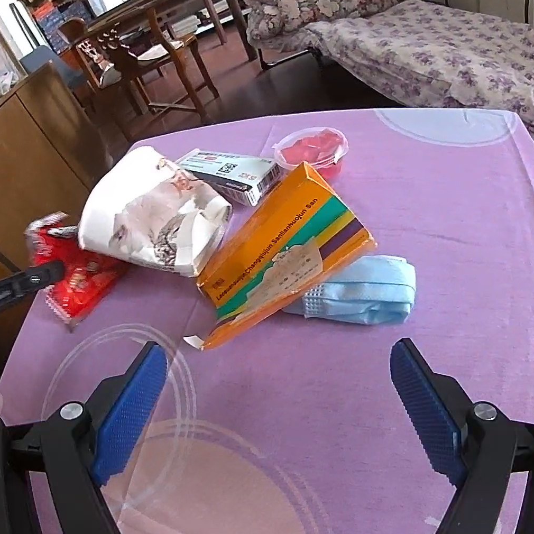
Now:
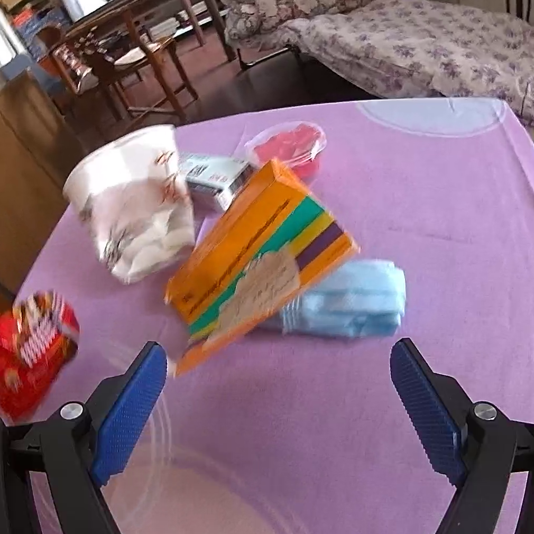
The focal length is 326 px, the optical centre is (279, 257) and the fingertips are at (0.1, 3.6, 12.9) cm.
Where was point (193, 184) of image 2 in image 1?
[223, 181]
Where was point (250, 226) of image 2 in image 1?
[280, 221]
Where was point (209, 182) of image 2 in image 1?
[238, 180]
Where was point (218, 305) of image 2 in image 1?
[246, 290]
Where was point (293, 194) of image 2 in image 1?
[320, 194]
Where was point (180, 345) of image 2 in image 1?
[208, 326]
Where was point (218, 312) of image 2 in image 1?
[246, 297]
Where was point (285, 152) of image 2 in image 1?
[310, 154]
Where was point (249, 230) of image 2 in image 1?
[279, 225]
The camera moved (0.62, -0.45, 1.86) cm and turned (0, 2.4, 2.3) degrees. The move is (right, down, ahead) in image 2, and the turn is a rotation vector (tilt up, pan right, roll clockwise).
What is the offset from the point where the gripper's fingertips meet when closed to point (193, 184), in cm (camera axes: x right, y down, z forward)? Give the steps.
Match in image 1: (223, 181)
Lens distortion: too large to triangulate
Estimated depth: about 22.9 cm
Right of the camera: about -6.3 cm
Down from the camera: about -5.4 cm
From the fingertips = (right, down, depth) - fingertips = (-6.3, -5.4, 22.9) - (0.1, 3.6, 12.9) = (-6.4, -9.0, 10.0) cm
Is that point where the fingertips would close? no
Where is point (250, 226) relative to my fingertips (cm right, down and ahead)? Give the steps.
Match in image 1: (280, 221)
Lens distortion: small
With the camera's turn undone = (280, 221) rotated by (0, -2.4, -2.3) degrees = (265, 221)
Disparity in x = 265 - 250 = 15 px
Pixels from centre = 265 - 279 = -14 px
Depth = (focal length * move right - pixels from centre * move ahead) / disparity = (326 * 0.62 - (-14) * 1.86) / 15 = (202.12 - (-26.04)) / 15 = 228.16 / 15 = 15.2 cm
Right of the camera = (x - centre x) * depth / focal length = (250 - 279) * 15.2 / 326 = -1.4 cm
Down from the camera = (y - centre y) * depth / focal length = (226 - 257) * 15.2 / 326 = -1.4 cm
From the fingertips = (right, down, depth) - fingertips = (-1.4, -1.4, 15.2) - (0.1, 3.6, 12.9) = (-1.5, -5.0, 2.3) cm
Is that point where the fingertips would close? no
